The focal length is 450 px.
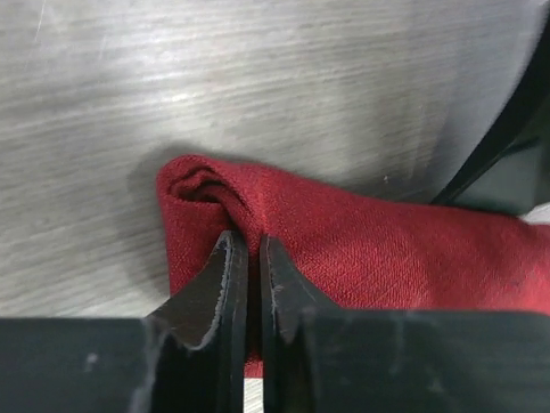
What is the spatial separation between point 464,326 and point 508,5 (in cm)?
22.2

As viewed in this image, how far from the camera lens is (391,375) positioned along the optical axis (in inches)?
1.27

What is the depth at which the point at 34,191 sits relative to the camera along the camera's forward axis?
127mm

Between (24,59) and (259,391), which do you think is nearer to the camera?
(24,59)

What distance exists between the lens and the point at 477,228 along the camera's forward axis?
0.190m

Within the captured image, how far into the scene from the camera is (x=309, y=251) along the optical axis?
155mm

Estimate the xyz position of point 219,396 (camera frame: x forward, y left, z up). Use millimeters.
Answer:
(57, 7, -24)

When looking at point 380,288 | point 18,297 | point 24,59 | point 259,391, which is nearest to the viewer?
point 24,59

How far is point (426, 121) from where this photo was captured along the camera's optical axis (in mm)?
205

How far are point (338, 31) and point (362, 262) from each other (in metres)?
0.084

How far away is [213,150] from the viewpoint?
0.153 metres

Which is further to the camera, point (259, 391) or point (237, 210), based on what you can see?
point (259, 391)

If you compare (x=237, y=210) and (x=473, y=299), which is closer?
(x=237, y=210)

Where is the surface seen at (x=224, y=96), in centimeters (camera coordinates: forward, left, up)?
(14.8, 1.7, 3.7)

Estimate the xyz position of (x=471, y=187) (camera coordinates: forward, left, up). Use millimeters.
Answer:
(192, -84, 8)

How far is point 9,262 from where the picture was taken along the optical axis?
13.0 cm

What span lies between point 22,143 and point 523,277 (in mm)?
193

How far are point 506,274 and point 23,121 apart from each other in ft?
0.601

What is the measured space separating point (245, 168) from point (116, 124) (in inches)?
1.70

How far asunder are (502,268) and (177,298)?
148 millimetres

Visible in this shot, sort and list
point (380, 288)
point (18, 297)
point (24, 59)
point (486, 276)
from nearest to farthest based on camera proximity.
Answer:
1. point (24, 59)
2. point (18, 297)
3. point (380, 288)
4. point (486, 276)

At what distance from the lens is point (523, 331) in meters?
0.035

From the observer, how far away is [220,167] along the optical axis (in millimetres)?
142
